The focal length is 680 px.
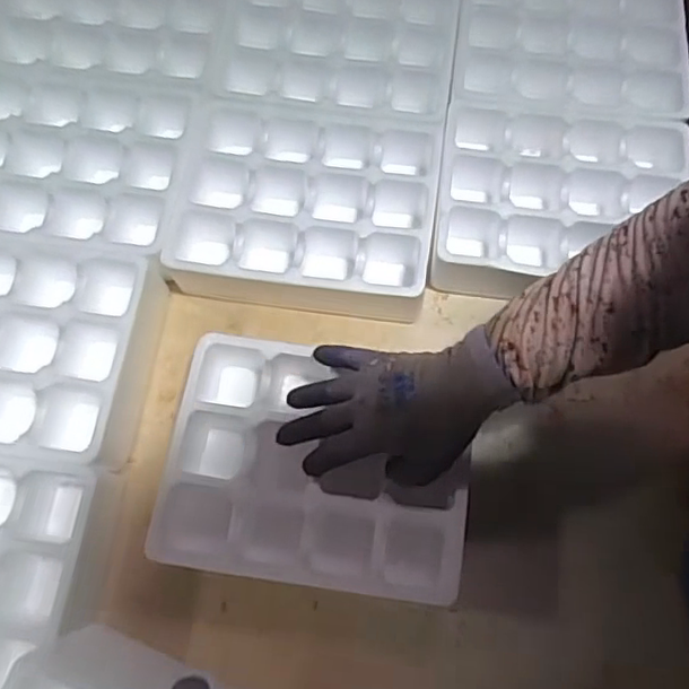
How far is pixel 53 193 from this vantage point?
2.245 feet

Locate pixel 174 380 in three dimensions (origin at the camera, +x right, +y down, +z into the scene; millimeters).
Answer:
(-164, 32, 683)

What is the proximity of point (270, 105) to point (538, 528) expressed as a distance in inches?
19.13

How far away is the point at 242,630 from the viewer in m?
0.599

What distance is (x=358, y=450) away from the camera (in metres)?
0.530

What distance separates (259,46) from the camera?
2.356ft

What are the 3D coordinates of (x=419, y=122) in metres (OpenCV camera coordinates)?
(0.078, -0.227, 0.669)

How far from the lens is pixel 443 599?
53.3 cm

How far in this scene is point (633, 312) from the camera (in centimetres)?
43.1

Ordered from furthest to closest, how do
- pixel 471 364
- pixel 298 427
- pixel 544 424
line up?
pixel 544 424
pixel 298 427
pixel 471 364

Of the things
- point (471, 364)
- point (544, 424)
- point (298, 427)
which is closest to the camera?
point (471, 364)

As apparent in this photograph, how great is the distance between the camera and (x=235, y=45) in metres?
0.720

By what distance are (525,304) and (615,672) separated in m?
0.337

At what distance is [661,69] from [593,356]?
410 mm

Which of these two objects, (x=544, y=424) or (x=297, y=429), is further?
(x=544, y=424)

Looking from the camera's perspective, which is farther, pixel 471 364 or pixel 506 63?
pixel 506 63

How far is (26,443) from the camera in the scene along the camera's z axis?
23.26 inches

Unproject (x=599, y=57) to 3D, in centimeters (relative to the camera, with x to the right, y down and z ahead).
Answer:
(27.6, -31.0, 68.7)

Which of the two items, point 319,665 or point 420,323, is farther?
point 420,323

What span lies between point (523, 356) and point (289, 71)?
424 mm

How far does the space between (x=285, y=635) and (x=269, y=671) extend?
28 mm

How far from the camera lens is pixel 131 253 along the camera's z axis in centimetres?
64.4

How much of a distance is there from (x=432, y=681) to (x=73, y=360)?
40.4 centimetres
